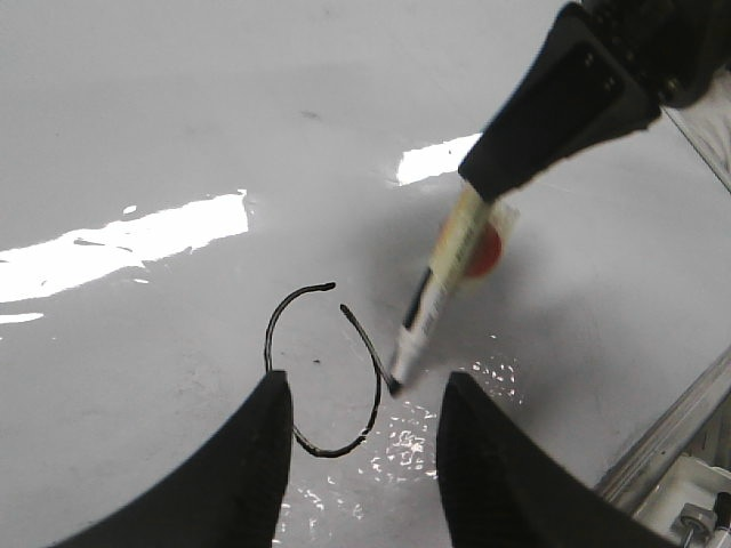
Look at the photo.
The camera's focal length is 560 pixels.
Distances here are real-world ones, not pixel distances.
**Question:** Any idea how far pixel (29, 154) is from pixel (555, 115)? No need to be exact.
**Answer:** 21 centimeters

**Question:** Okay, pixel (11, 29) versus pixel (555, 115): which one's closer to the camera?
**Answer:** pixel (555, 115)

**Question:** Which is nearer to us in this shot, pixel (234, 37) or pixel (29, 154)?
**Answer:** pixel (29, 154)

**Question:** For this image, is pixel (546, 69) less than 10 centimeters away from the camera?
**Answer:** no

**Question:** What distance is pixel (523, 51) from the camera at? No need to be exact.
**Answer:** 49 centimeters

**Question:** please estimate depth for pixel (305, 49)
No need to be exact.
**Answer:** 35 centimeters

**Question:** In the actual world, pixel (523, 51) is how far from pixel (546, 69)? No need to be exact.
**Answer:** 31 centimeters

